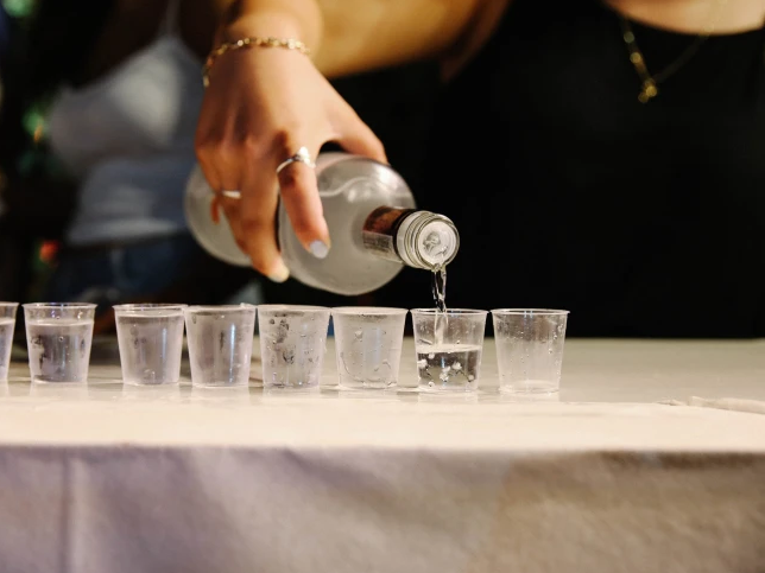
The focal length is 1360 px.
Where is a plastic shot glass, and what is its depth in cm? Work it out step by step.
Location: (529, 349)
Opposite edges: (528, 393), (531, 309)
Size in pixels = √((531 − 528)² + (393 − 309)²) = 84 px
True size ≈ 4.5 cm
Distance from the camera = focal length × true size / size in pixels = 1360 × 4.5 / 84 = 72.9 cm
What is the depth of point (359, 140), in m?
0.87
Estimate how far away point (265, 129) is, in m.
0.82
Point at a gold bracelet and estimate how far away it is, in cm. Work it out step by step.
Location: (251, 44)
Opposite edges: (207, 59), (298, 39)
Size in pixels = √((298 − 207)² + (59 − 39)²) = 93 px
True size ≈ 6.2 cm
Distance from the camera = focal length × true size / size in pixels = 1360 × 6.2 / 93 = 90.7 cm
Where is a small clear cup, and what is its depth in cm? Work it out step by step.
Location: (220, 344)
Opposite edges: (219, 387), (221, 306)
Size in pixels = √((221 − 219)² + (387 − 306)²) = 81 px
True size ≈ 4.3 cm
Distance from the camera = focal length × true size / size in pixels = 1360 × 4.3 / 81 = 72.2 cm
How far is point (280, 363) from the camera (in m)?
0.72
